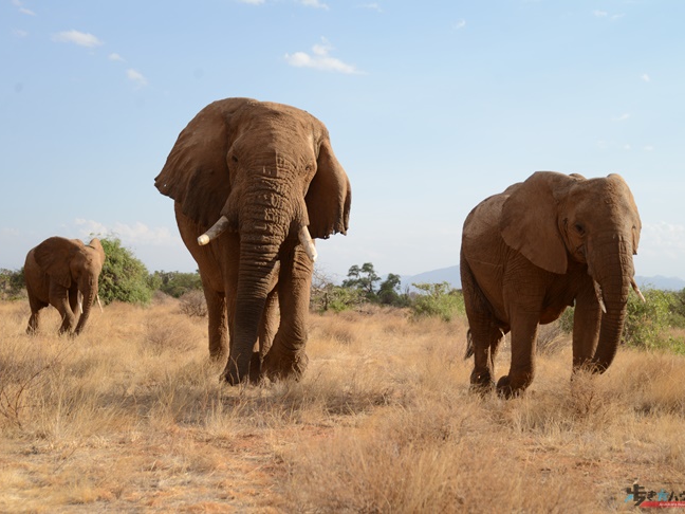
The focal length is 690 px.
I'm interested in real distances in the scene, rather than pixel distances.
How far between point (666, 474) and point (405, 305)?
33.8 metres

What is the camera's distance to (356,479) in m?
3.83

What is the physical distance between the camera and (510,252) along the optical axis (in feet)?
25.3

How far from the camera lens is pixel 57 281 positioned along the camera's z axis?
1452cm

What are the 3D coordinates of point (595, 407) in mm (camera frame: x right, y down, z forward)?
(2438, 1451, 6596)

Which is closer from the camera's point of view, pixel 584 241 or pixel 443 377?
pixel 584 241

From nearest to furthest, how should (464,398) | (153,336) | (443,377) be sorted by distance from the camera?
(464,398)
(443,377)
(153,336)

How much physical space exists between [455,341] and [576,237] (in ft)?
26.4

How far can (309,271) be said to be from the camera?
800 centimetres

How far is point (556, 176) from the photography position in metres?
7.34

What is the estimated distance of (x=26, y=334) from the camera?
13.7m

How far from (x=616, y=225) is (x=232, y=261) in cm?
409

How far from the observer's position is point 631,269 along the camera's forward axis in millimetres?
6517

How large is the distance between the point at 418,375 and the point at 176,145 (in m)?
4.56

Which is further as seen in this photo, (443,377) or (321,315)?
(321,315)

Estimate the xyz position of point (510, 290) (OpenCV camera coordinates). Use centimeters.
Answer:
(184, 36, 752)

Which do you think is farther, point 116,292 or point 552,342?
point 116,292

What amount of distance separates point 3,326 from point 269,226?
918 centimetres

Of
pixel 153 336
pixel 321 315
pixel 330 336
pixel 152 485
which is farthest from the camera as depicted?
pixel 321 315

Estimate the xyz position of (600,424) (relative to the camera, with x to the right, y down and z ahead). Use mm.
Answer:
(2422, 1570, 6416)

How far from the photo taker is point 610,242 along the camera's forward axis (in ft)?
21.1

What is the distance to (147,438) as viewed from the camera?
5844mm

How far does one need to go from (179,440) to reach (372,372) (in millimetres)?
4725
